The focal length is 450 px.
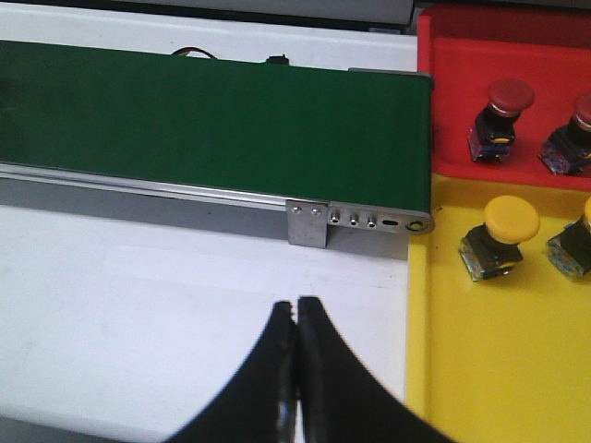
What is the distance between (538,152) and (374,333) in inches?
9.78

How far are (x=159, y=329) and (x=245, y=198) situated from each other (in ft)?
0.416

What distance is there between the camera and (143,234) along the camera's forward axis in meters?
0.418

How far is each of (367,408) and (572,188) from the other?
39.5 centimetres

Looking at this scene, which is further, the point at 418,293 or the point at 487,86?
the point at 487,86

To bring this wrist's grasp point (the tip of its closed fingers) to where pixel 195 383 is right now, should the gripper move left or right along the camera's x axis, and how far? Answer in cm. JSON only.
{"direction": "left", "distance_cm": 7.6}

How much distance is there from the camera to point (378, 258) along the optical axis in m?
0.396

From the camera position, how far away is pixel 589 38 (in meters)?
0.515

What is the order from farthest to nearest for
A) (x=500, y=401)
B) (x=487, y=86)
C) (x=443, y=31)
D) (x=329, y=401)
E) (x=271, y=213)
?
(x=443, y=31) > (x=487, y=86) > (x=271, y=213) > (x=500, y=401) > (x=329, y=401)

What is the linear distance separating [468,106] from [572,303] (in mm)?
222

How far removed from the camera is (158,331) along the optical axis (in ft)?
1.205

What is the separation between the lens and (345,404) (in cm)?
6.9

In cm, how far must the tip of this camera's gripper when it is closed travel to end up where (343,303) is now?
26.5

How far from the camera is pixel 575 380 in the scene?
0.333 meters

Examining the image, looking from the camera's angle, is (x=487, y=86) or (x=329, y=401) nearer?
(x=329, y=401)

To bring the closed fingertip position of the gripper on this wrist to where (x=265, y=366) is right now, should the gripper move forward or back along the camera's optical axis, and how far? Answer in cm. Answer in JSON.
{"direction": "back", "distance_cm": 3.6}

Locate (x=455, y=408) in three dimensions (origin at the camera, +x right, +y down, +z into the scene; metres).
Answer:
(0.116, 0.140, 0.326)

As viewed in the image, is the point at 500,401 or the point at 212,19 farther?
the point at 212,19

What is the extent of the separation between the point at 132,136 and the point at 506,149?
0.333 meters

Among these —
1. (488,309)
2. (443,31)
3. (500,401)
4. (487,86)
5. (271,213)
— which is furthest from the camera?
(443,31)

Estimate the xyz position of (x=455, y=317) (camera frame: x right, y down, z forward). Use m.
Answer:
(0.129, 0.085, 0.362)

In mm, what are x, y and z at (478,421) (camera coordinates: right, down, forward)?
(130, 147, 321)

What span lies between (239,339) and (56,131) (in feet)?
0.771

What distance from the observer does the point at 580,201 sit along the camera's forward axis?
0.394m

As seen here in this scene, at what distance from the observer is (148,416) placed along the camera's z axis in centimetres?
33.3

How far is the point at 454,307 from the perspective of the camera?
36.6 centimetres

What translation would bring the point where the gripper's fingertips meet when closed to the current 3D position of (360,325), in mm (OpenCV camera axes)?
(51, 60, 248)
